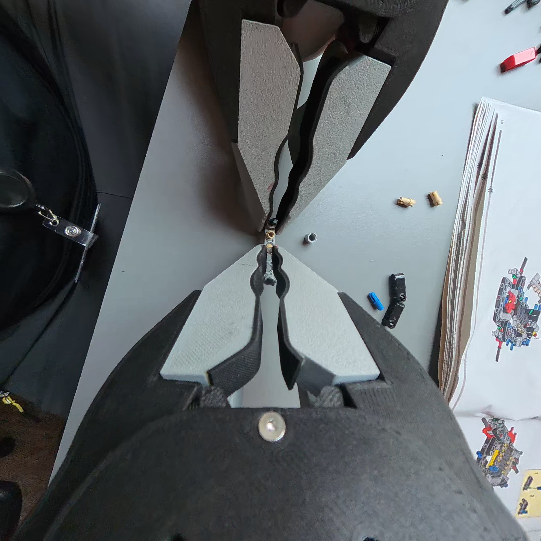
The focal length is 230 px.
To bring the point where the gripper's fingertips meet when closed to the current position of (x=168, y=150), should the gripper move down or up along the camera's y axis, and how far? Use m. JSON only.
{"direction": "up", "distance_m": 0.069}

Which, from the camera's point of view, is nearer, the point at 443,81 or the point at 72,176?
the point at 443,81

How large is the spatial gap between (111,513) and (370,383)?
6.1cm

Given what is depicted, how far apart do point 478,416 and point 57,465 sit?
13.85 inches

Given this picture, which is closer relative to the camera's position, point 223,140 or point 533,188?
point 223,140

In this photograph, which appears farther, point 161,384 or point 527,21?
point 527,21

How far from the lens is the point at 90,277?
0.255 meters

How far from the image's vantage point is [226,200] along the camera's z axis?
16.5cm

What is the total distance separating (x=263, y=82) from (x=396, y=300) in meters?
0.173

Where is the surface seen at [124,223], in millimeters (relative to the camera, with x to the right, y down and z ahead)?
(-169, -55, 262)

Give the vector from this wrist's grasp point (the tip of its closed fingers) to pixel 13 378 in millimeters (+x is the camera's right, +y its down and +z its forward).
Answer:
(-282, 133, 97)

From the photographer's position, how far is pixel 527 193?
0.635 feet

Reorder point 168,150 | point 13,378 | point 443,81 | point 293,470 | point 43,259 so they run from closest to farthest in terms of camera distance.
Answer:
point 293,470
point 168,150
point 443,81
point 43,259
point 13,378

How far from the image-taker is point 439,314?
19.8cm

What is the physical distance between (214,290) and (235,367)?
1.50 inches

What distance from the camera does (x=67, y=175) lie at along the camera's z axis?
0.218 meters

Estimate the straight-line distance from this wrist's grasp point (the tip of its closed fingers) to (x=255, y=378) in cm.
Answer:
10.5

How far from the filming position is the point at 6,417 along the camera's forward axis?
0.792 meters

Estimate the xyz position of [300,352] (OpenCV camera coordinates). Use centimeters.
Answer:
(0.9, 2.5, 7.0)

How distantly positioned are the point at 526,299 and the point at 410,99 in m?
0.199

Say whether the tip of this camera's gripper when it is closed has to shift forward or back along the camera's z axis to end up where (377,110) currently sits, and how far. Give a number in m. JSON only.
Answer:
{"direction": "back", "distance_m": 0.045}

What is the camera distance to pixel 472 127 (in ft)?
0.603

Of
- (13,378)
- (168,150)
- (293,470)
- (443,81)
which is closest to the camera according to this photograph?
(293,470)

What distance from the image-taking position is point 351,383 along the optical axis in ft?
0.206

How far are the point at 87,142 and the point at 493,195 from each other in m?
0.391

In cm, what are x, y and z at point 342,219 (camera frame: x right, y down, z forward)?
(5.6, -4.0, 17.8)

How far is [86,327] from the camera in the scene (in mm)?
260
